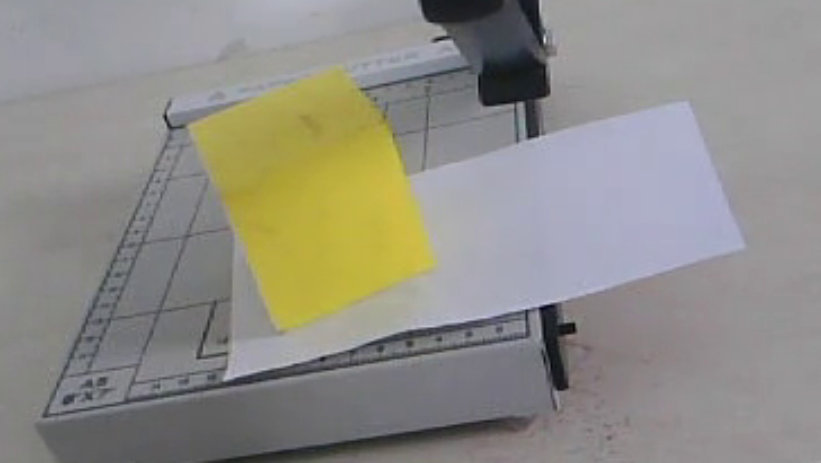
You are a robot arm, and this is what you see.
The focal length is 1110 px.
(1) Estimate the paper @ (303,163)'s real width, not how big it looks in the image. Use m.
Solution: roughly 0.060m
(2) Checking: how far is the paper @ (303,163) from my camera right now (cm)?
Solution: roughly 36.1cm
